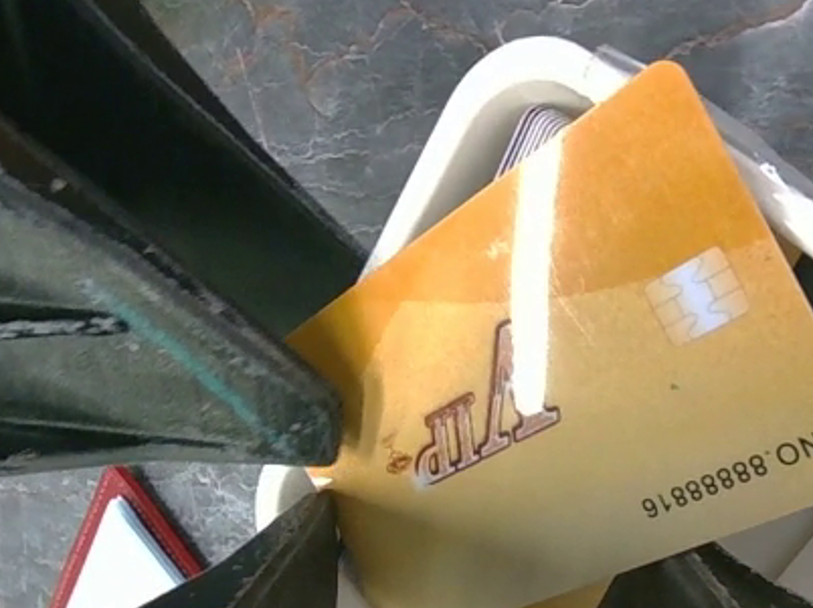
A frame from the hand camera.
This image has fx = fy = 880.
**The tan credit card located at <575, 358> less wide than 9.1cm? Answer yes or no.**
yes

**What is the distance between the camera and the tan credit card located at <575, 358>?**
I'd say 11.1cm.

